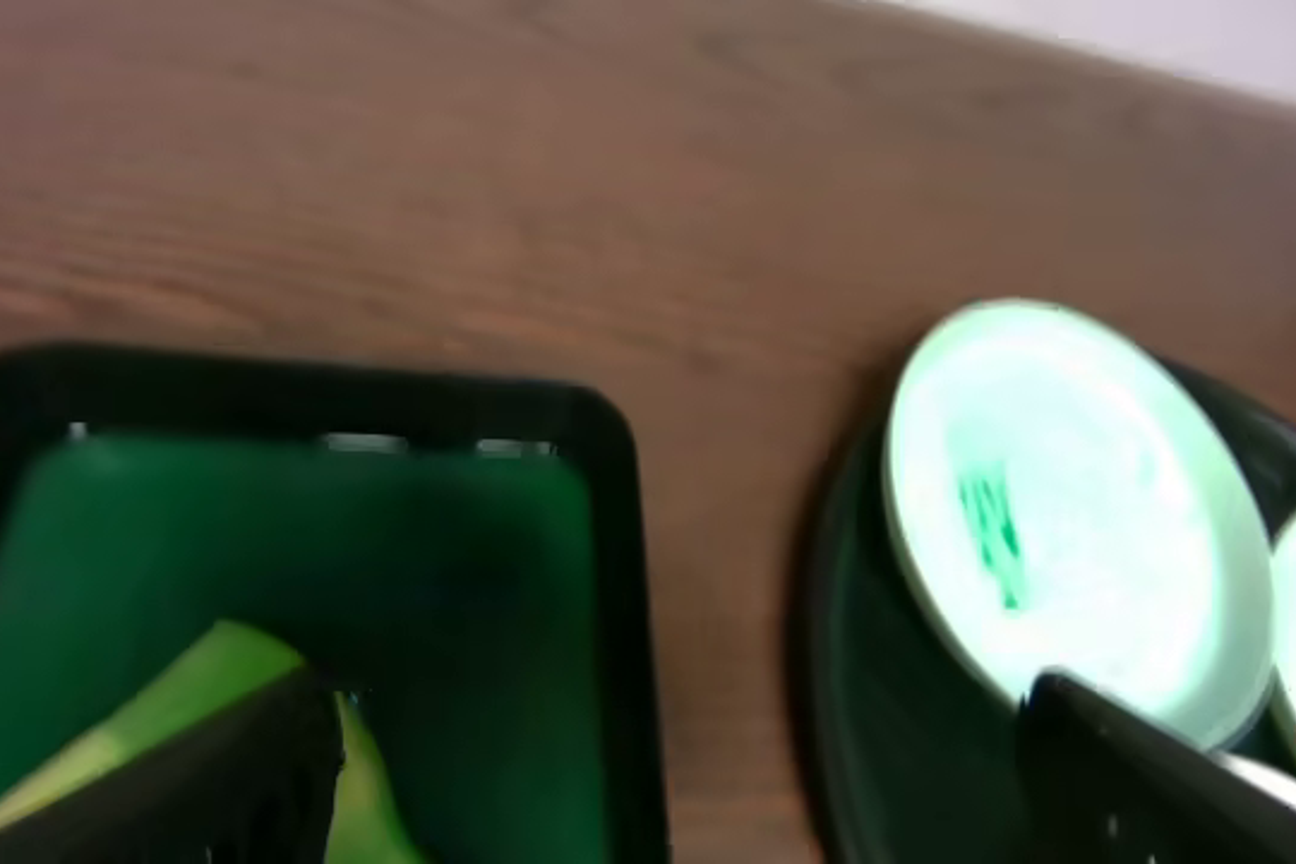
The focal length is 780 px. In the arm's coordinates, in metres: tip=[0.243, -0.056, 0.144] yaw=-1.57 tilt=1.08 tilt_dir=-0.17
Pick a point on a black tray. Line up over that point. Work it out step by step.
Black tray: pixel (906, 740)
Going straight down, the gripper lands at: (513, 849)
Gap right in the picture: about 0.128 m
Gap up in the picture: about 0.038 m
Picture right, in the arm's axes = (cos(yaw), sin(yaw)) = (cos(-1.57), sin(-1.57)) = (0.001, -1.000)
Picture up, in the arm's axes = (-sin(yaw), cos(yaw)) = (1.000, 0.001)
Move = gap right * picture right + gap up * picture up = 0.128 * (0.001, -1.000) + 0.038 * (1.000, 0.001) = (0.038, -0.128) m
New position = tip + move = (0.243, -0.056) + (0.038, -0.128) = (0.281, -0.184) m
Distance to move = sqrt(0.038^2 + (-0.128)^2) = 0.134 m
Already lined up (within 0.02 m)? 0.134 >= 0.02, so no
